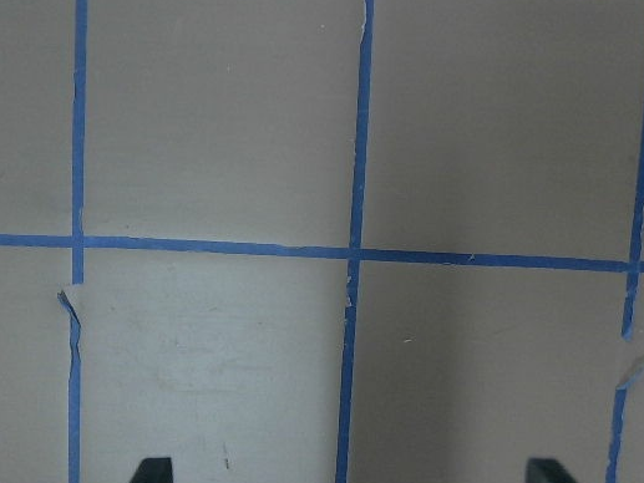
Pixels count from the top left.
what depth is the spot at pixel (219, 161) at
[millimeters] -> Maybe 493 millimeters.
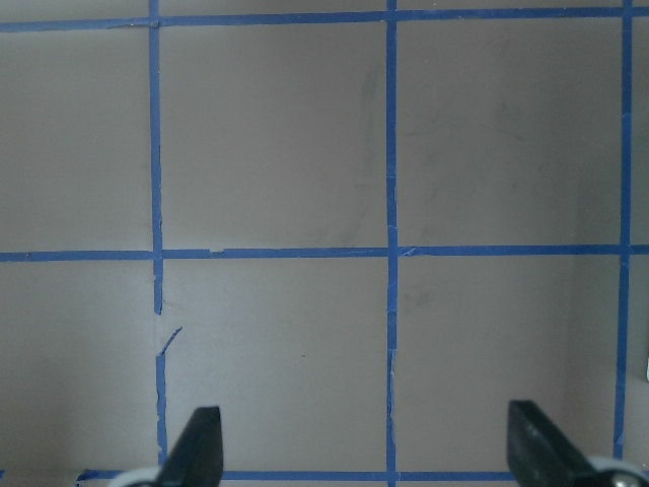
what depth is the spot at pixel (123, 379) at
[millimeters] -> Maybe 503 millimeters.
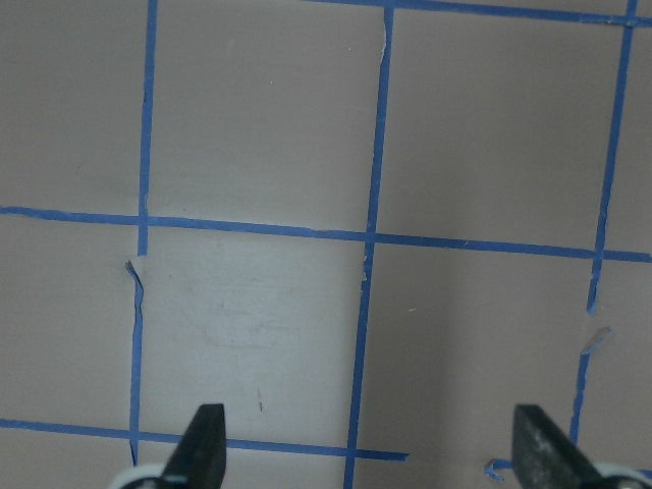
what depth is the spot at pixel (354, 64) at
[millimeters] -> Maybe 481 millimeters.
